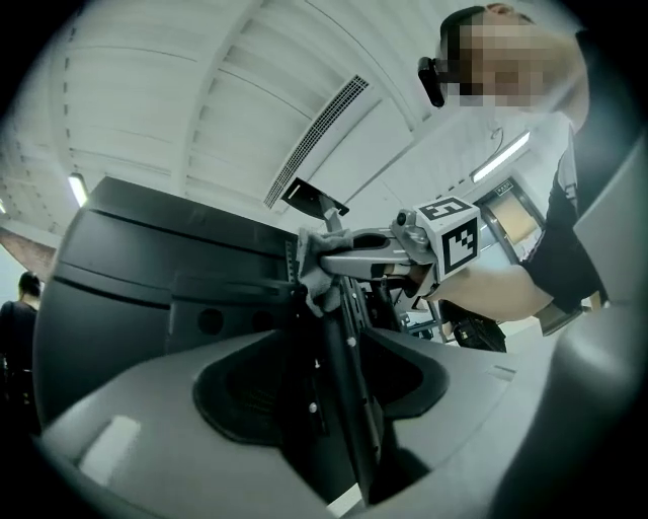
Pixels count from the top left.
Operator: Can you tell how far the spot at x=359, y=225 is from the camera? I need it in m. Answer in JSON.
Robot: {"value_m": 2.681}
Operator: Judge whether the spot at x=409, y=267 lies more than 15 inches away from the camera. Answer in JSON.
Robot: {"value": false}
